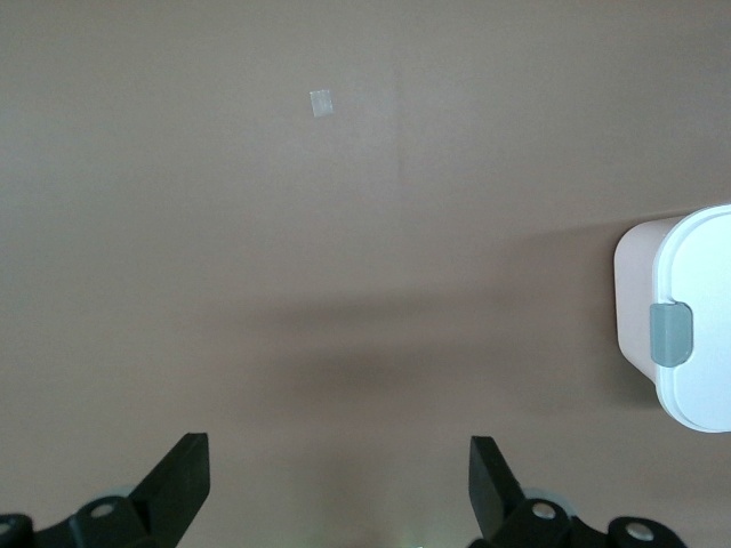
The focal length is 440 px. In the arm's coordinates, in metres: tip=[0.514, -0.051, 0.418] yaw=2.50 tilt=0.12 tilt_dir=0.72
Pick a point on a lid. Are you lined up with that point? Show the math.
Lid: pixel (691, 313)
Spot straight below the gripper: (368, 263)
Error right in the picture ~ 0.323 m
Error up in the picture ~ -0.037 m
Picture right, in the arm's axes = (cos(yaw), sin(yaw)) = (cos(2.50), sin(2.50)) = (-0.801, 0.598)
Picture up, in the arm's axes = (-sin(yaw), cos(yaw)) = (-0.598, -0.801)
Move = error right * picture right + error up * picture up = 0.323 * (-0.801, 0.598) + (-0.037) * (-0.598, -0.801) = (-0.237, 0.223) m
Goal = tip + move = (0.514, -0.051) + (-0.237, 0.223) = (0.277, 0.172) m
Length of the move = sqrt((-0.237)**2 + 0.223**2) = 0.325 m
Lined up (within 0.02 m)? 0.325 >= 0.02, so no
